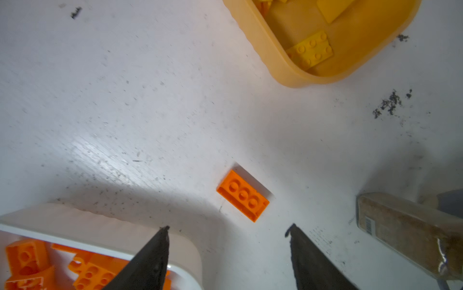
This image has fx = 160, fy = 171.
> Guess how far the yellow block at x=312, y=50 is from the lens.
roughly 8.0 in
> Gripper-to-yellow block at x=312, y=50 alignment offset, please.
4.1 in to the right / 3.6 in up
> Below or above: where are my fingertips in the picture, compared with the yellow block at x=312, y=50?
below
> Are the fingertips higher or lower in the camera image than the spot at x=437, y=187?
lower
